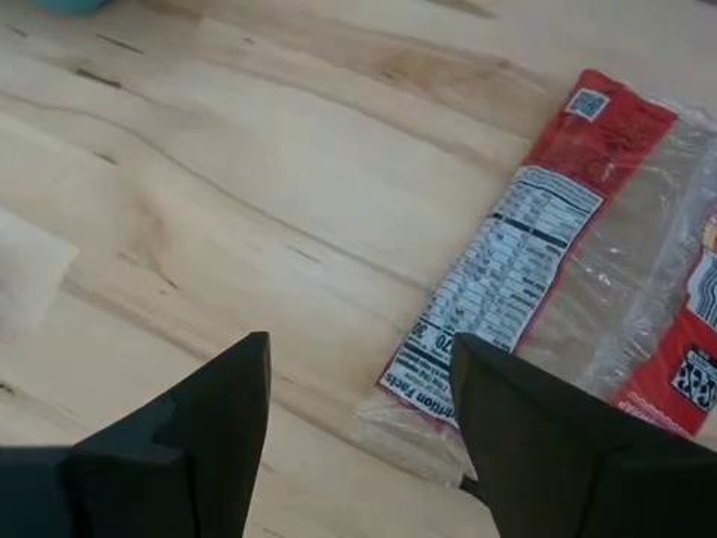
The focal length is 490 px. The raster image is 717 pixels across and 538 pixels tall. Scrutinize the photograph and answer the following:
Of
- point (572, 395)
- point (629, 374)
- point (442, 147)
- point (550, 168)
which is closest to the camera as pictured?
point (572, 395)

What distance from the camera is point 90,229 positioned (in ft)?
0.72

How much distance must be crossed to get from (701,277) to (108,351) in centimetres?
23.9

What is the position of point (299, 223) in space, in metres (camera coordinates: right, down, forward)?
(-0.027, -0.020, 0.215)

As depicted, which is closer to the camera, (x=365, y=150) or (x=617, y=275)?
(x=617, y=275)

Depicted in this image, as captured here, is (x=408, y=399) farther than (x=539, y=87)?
No

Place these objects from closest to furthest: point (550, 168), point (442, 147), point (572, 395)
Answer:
point (572, 395)
point (550, 168)
point (442, 147)

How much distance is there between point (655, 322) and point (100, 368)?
224mm

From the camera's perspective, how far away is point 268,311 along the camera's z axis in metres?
0.21

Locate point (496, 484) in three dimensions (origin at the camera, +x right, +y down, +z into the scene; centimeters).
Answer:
(2.4, 3.8, 8.7)

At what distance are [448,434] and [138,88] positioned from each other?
0.705 ft

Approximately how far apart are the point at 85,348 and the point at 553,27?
0.26m

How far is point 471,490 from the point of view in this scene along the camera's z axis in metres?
0.19

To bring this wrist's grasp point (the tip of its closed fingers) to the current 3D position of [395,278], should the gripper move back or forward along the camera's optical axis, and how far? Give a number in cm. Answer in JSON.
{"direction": "forward", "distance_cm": 9.9}

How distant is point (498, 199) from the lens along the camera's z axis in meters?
0.21

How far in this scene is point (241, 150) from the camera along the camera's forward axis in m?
0.22

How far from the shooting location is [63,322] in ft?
0.70

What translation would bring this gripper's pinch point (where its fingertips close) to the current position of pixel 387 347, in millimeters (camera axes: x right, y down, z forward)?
(11, 14, 95)

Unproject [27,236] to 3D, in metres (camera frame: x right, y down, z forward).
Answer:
(-0.161, -0.016, 0.220)

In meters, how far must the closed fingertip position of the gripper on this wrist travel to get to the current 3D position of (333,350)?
0.10

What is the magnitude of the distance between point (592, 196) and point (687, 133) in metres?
0.05

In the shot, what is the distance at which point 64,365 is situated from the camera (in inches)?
8.22

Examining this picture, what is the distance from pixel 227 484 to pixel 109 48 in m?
0.24

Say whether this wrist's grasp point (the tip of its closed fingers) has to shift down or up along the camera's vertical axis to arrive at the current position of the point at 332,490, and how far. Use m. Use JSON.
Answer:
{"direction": "down", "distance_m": 0.072}

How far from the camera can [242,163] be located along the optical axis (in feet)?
0.72

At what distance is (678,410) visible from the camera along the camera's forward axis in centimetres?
17.4

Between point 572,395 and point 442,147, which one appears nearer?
point 572,395
